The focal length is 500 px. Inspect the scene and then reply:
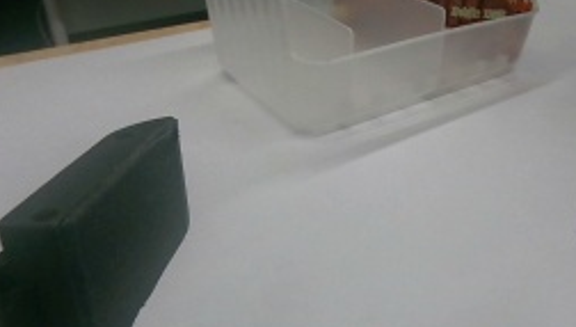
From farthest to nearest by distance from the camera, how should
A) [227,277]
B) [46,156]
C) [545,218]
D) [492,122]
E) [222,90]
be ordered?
[222,90] → [492,122] → [46,156] → [545,218] → [227,277]

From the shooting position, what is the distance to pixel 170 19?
205.2cm

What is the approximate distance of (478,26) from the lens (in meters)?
0.326

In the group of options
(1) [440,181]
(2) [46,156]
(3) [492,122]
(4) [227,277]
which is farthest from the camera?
(3) [492,122]

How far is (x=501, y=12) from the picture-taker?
376 mm

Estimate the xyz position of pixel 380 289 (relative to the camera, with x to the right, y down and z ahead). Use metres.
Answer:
(0.039, 0.052, 0.203)

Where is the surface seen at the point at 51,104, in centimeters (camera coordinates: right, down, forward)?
(-15.4, -3.9, 34.9)

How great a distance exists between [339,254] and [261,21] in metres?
0.147

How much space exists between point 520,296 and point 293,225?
0.106m

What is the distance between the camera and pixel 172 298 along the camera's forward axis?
204 millimetres

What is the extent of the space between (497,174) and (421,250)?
0.083 metres

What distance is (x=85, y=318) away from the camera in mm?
70

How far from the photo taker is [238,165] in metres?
0.283

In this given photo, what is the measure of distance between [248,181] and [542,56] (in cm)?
31.9

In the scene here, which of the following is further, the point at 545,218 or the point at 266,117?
the point at 266,117

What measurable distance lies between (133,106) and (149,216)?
0.906 feet

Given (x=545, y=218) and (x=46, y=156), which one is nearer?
(x=545, y=218)

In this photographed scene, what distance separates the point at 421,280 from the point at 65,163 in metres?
0.200

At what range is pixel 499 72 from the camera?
14.83 inches

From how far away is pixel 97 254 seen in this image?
7.1 cm

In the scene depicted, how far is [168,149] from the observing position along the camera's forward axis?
8.9cm

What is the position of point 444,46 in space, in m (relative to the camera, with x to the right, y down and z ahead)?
(0.104, -0.078, 0.319)
